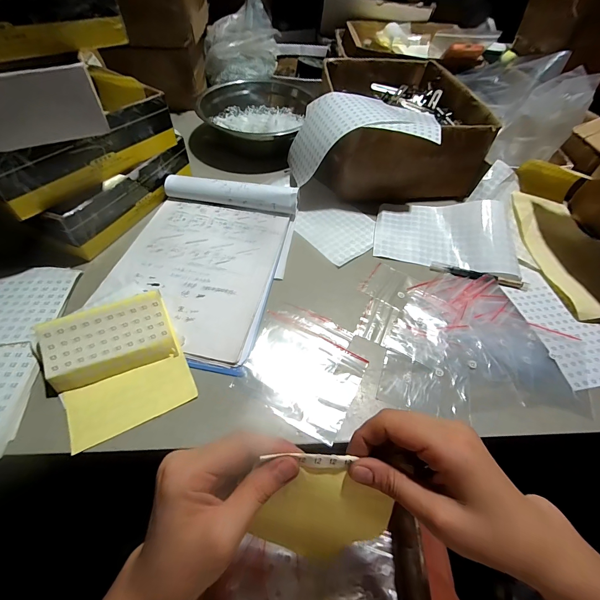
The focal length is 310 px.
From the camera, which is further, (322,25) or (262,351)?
(322,25)

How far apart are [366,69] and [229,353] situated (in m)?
0.65

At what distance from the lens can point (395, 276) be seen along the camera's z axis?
1.481 ft

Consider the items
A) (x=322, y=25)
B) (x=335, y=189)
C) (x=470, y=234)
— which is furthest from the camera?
(x=322, y=25)

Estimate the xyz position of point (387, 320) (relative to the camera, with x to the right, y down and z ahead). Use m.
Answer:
(0.114, 0.027, 0.403)

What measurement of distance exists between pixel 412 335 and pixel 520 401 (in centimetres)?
13.4

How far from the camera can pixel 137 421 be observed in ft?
1.04

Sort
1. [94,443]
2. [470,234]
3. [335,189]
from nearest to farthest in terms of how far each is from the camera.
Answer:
[94,443] < [470,234] < [335,189]

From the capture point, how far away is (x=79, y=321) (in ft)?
1.09

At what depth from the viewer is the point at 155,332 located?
0.35 m

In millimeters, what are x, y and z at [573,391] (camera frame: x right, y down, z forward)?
(319, 106, 359)

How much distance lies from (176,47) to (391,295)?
66.0 centimetres

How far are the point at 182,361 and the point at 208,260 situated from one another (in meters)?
0.16

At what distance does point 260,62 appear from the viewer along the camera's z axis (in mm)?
731

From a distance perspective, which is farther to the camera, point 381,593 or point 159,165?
point 159,165

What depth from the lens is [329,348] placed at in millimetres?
378

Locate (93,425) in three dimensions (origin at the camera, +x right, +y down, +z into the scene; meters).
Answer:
(-0.208, 0.126, 0.309)

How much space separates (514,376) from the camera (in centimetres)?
36.2

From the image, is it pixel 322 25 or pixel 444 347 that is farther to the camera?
pixel 322 25

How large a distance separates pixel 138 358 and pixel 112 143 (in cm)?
29.1

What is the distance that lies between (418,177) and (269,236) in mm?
279

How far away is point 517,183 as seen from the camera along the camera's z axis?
1.692 ft

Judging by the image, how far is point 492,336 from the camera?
1.281 ft
